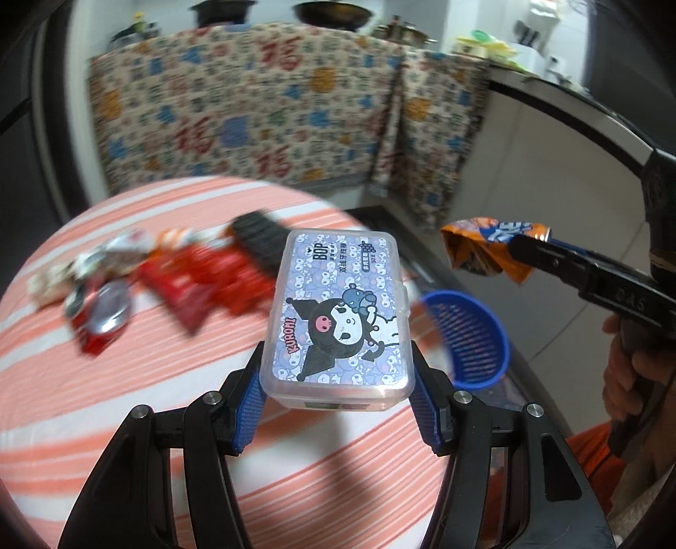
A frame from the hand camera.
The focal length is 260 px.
What's the camera's distance to the trash seen at [177, 278]? Answer in centimeters. Roughly is fine.
20 cm
How far is the trash seen at [177, 278] located from the point at [140, 380]? Answer in centimeters. Roughly is fine.
10 cm
which of the point at [309, 60] and the point at [325, 218] does the camera see from farther away
the point at [309, 60]
If you measured straight from the point at [138, 223] to the point at [217, 127] with a ruler, what would you get? Answer in centimeters. Roughly is fine.
43 cm
Which is closer: the point at [140, 380], the point at [138, 223]?
the point at [140, 380]
Quick sanity check: the point at [217, 127] more than 30 cm out from the camera?
yes
Is the point at [467, 477] or is the point at [303, 220] the farther one from the camera?
the point at [303, 220]
